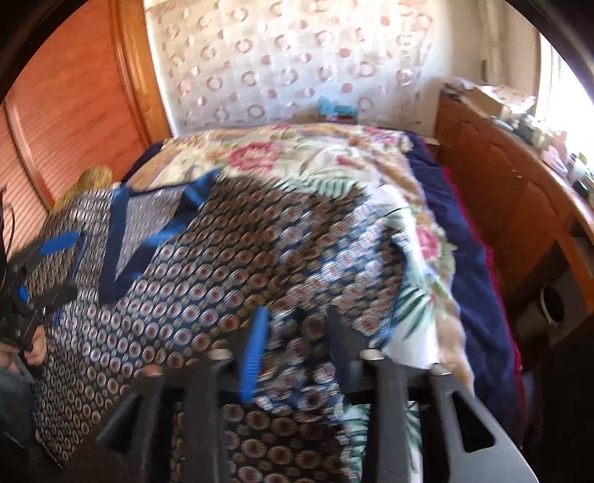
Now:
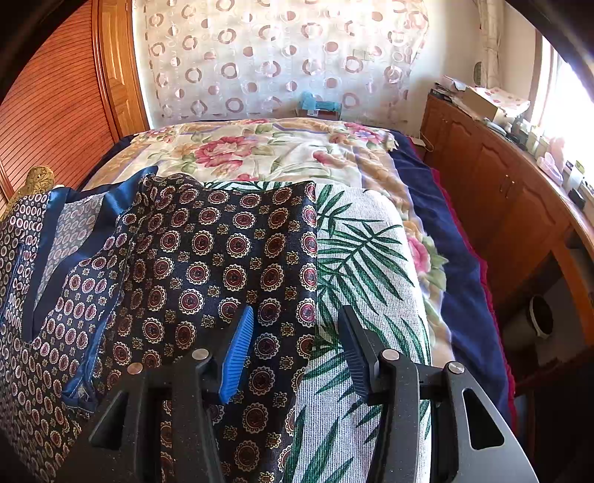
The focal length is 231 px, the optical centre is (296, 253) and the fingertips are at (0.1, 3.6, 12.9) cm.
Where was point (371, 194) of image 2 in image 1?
[384, 189]
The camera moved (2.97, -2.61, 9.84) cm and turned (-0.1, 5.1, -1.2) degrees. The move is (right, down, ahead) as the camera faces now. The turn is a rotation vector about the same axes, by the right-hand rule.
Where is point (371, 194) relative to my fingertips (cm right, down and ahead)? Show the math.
In image 1: (384, 189)
Lens distortion: small
Without the rotation = (384, 189) rotated by (0.1, -5.1, 1.2) degrees = (362, 192)
Disparity in x = 362 - 371 = -9 px, too small to triangulate
Depth: about 19.3 cm
Right of the camera: about 6.6 cm
Down from the camera: about -5.2 cm
From the fingertips = (right, down, depth) - fingertips = (6.6, -5.2, 19.3) - (0.1, 3.6, 12.9) = (6.5, -8.8, 6.4) cm
Would the fingertips close on that exact spot? no
